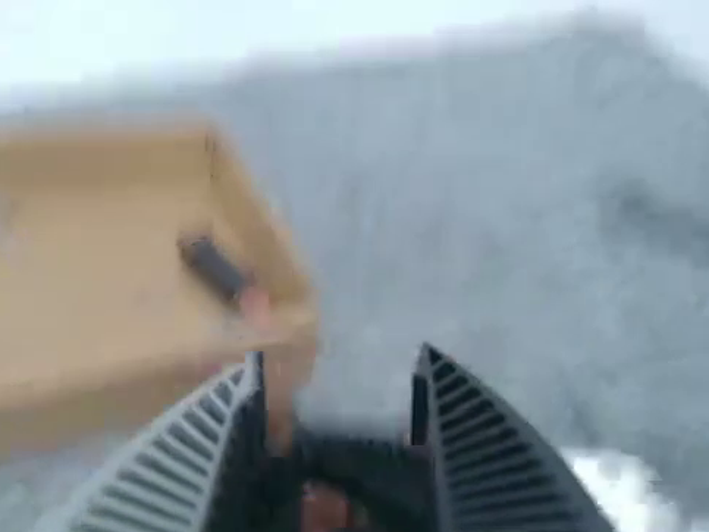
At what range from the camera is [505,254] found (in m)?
0.328

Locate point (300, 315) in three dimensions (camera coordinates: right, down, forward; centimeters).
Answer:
(-2.3, 2.1, 27.5)

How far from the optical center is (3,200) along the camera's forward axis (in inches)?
12.44

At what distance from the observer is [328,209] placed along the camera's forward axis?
34.0 centimetres

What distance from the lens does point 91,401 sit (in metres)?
0.236

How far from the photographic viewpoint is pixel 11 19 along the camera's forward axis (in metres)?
0.395

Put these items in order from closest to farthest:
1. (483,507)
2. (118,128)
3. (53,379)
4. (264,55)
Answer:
(483,507) → (53,379) → (118,128) → (264,55)

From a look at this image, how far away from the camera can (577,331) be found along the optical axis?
0.292 meters

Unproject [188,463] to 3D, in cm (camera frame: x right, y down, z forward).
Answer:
(-2.3, 2.8, 9.3)

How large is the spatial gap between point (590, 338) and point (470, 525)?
227 mm

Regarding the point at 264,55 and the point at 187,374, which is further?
the point at 264,55

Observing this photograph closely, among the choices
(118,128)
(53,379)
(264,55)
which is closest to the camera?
(53,379)

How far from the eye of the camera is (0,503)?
215mm

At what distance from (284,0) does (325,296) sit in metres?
0.274

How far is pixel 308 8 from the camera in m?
0.485

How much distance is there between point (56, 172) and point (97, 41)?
143mm

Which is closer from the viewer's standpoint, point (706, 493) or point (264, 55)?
point (706, 493)

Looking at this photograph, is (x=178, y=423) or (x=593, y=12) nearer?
(x=178, y=423)

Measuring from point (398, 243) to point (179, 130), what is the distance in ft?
0.415

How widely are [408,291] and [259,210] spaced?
3.12 inches

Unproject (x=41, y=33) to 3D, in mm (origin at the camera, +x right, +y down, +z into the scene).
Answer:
(-193, -144, 408)

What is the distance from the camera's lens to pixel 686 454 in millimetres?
257
